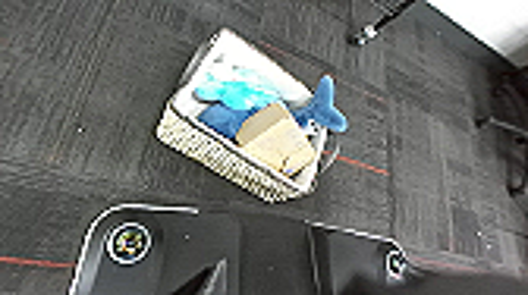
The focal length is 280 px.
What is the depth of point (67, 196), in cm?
60.3
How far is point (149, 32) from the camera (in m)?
0.786
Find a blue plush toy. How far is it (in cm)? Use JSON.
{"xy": [322, 105], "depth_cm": 73.9}
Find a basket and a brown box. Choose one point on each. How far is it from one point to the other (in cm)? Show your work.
Basket: pixel (212, 155), depth: about 68.1 cm
Brown box: pixel (278, 139), depth: about 65.7 cm
Difference in the image plane: about 16.2 cm
Depth difference = 68.1 - 65.7 = 2.4 cm
Distance = sqrt(difference in the image plane^2 + depth difference^2) = sqrt(16.2^2 + 2.4^2) = 16.4 cm
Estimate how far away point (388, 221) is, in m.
1.036
